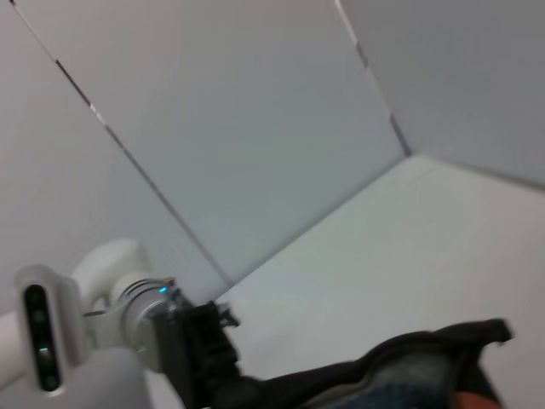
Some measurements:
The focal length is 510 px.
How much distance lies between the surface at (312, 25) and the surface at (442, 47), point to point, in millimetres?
The distance is about 207 mm.

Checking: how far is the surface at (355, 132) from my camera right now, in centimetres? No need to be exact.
86 cm.

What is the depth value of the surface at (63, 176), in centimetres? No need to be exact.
72 cm.

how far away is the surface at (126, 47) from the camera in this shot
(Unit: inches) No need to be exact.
Looks like 28 in.

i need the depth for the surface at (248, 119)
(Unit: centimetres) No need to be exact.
79 cm from the camera.

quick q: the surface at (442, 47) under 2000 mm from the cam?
Yes

